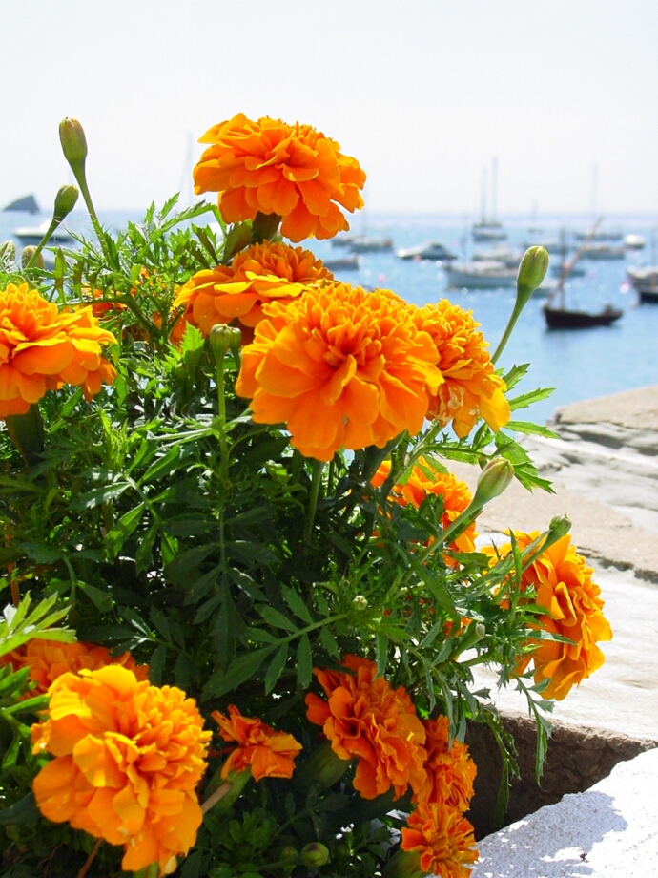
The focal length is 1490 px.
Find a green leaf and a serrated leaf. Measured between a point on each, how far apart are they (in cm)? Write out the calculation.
Green leaf: pixel (235, 673), depth ~ 49.8 cm
Serrated leaf: pixel (304, 662), depth ~ 49.4 cm
Offset in the image plane ~ 2.4 cm
Depth offset = 49.8 - 49.4 = 0.4 cm
Distance = sqrt(offset in the image plane**2 + depth offset**2) = sqrt(2.4**2 + 0.4**2) = 2.4 cm
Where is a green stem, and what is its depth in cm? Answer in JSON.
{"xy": [313, 496], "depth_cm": 51.1}
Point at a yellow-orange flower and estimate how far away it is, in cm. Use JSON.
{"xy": [339, 369], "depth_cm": 45.9}
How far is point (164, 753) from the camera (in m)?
0.426
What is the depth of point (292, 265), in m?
0.537
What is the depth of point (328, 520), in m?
0.540
